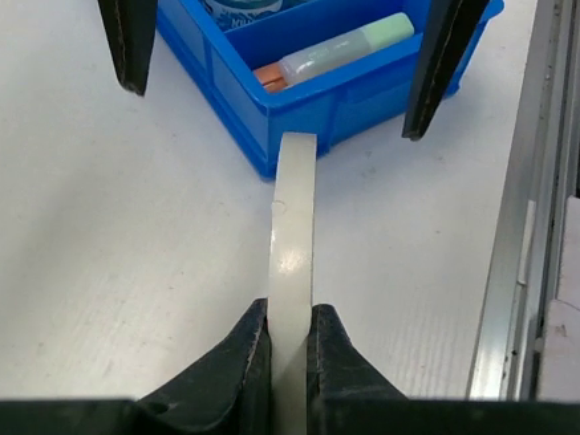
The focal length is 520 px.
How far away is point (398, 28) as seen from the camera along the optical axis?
421 mm

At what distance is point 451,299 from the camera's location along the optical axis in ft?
1.124

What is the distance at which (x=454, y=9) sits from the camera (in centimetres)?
13.1

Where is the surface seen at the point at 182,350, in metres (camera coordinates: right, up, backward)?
(-0.065, -0.081, -0.315)

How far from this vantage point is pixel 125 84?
155 millimetres

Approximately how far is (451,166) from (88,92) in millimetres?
286

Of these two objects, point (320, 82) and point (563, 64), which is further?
point (563, 64)

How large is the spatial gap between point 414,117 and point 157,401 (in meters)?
0.110

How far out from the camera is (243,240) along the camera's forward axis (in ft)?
1.169

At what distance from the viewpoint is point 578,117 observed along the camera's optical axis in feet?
1.411

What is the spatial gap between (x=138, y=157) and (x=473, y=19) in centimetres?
29.8

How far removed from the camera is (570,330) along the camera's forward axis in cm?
33.3

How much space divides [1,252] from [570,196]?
1.324 ft

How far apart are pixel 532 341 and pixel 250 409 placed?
12.18 inches

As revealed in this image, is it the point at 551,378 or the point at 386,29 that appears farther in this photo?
the point at 386,29

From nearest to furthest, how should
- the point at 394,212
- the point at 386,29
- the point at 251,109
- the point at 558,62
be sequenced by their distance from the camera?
the point at 251,109 → the point at 394,212 → the point at 386,29 → the point at 558,62

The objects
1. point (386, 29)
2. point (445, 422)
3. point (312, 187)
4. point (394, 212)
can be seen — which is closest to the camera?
point (445, 422)

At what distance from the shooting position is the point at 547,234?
37.6cm

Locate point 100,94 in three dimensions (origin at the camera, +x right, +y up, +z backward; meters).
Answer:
(-0.145, 0.094, -0.415)

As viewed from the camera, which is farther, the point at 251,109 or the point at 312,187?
the point at 251,109

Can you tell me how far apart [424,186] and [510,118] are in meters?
0.109

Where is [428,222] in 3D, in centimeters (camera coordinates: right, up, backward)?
(10.0, -0.4, -37.3)

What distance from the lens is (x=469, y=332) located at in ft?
1.087
